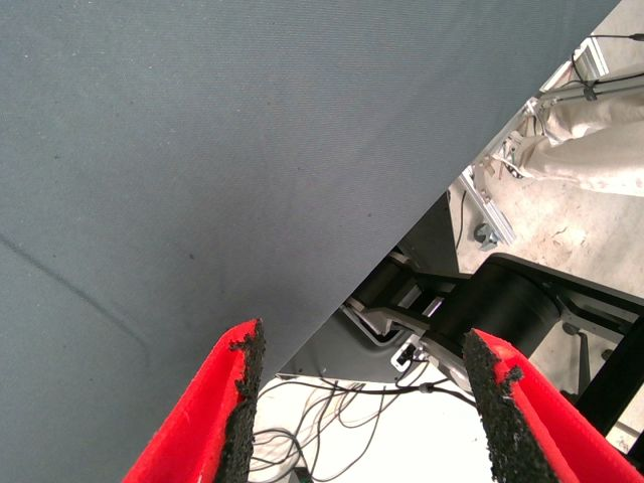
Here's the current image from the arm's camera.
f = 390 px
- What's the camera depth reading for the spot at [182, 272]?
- 20.3 cm
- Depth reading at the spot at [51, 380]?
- 18.8 cm
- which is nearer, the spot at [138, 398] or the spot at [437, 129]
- The spot at [138, 398]
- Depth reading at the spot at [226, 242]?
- 21.0 cm
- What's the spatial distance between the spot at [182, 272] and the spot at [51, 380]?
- 8.0 cm
